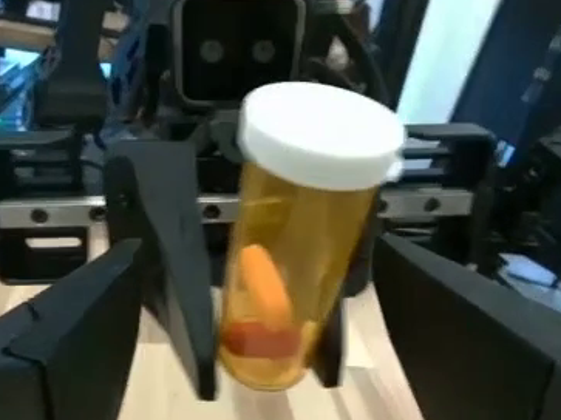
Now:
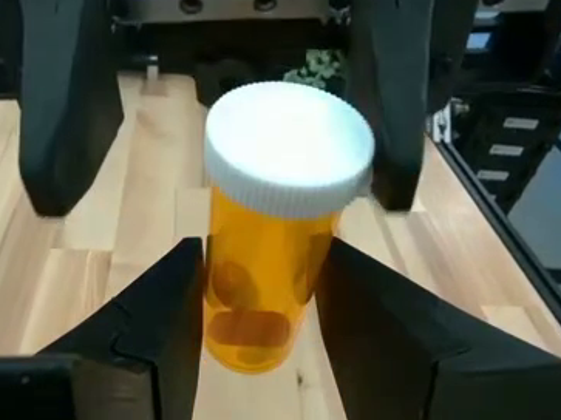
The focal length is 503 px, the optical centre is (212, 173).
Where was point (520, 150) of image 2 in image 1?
hidden
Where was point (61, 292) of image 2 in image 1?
out of view
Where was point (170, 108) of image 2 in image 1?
hidden
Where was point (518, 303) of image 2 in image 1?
out of view
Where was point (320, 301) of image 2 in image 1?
on the gripper
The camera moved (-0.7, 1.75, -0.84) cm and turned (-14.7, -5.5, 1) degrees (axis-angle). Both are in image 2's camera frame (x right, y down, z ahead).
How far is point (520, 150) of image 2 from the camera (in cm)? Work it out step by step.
Match in image 1: hidden, so can't triangulate
Estimated depth ≈ 68.2 cm
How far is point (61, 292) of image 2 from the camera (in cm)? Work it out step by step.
Match in image 1: out of view, so can't triangulate
Estimated depth ≈ 33.1 cm
